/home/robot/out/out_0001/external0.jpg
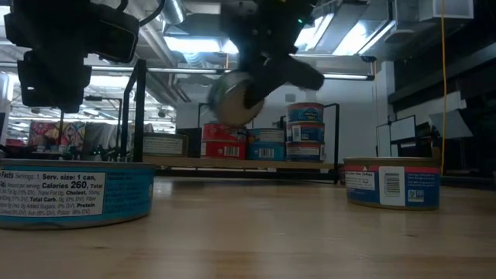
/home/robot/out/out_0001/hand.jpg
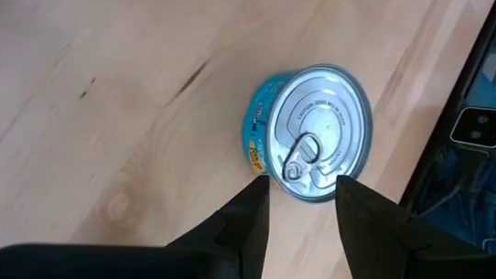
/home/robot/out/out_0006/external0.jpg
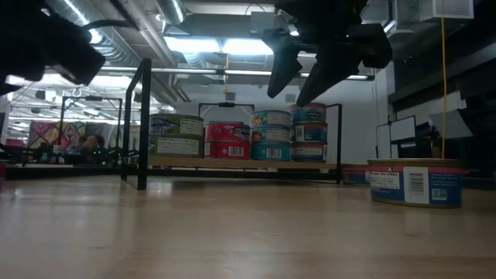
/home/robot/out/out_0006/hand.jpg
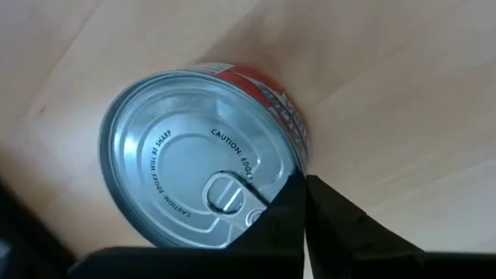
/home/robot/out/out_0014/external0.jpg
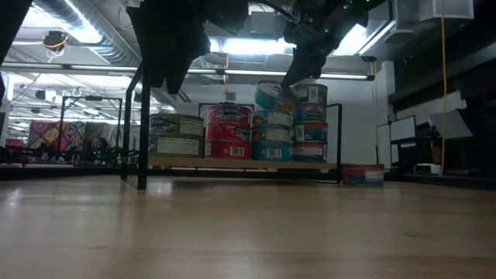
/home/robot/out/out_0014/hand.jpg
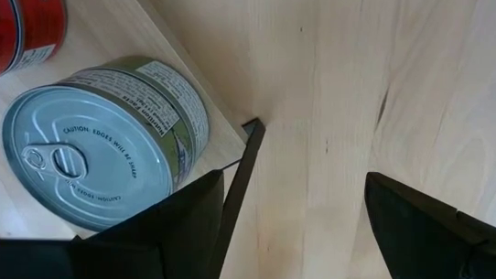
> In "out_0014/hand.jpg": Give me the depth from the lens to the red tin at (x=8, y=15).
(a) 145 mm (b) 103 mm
a
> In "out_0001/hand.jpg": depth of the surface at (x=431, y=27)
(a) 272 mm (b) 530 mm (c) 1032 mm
a
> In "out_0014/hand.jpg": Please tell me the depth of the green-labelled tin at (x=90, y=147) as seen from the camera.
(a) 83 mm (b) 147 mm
b
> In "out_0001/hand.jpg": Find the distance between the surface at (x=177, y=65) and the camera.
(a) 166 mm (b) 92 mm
a
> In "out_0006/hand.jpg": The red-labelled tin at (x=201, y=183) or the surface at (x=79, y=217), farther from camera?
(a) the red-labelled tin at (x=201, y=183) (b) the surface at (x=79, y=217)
b
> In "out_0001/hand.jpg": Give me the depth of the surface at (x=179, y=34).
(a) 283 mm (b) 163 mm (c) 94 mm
b
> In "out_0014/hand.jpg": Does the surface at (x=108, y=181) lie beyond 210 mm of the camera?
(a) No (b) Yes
a
